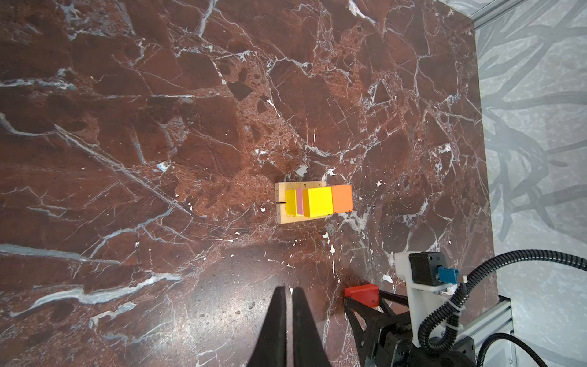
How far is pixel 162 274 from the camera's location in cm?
22.2

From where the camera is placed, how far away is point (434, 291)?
220mm

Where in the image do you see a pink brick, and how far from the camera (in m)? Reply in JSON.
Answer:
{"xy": [299, 202], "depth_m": 0.240}

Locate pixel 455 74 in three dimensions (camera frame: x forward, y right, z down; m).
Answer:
(0.503, 0.399, -0.249)

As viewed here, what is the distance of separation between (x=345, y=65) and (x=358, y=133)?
0.11 m

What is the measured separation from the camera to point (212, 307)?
241 millimetres

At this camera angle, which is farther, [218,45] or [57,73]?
[218,45]

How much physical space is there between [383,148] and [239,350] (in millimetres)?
365

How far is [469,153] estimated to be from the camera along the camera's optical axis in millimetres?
513

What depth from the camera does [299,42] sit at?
0.31 meters

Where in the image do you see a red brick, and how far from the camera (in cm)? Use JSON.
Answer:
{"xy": [361, 294], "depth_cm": 32.1}

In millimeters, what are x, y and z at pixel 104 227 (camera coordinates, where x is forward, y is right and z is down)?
(203, -185, 41)

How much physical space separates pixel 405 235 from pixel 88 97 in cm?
49.0

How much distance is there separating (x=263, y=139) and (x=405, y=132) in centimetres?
29.7

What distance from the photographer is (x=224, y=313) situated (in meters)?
0.25

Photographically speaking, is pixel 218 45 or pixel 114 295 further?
pixel 218 45

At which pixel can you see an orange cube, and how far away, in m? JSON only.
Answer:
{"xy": [342, 198], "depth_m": 0.238}

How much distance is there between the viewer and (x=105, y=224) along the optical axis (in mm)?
203

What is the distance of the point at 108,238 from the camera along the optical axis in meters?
0.20

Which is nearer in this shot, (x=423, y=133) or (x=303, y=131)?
(x=303, y=131)
